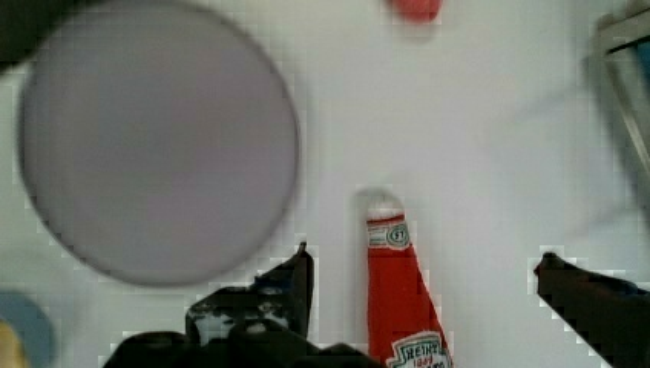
point (529, 140) depth value = 16.3 inches
farther from camera (point (132, 350) vs point (492, 157)) = Point (492, 157)
point (538, 348) depth (from camera) = 16.1 inches
camera range to point (567, 207) = 16.3 inches
point (520, 23) depth estimate = 16.3 inches
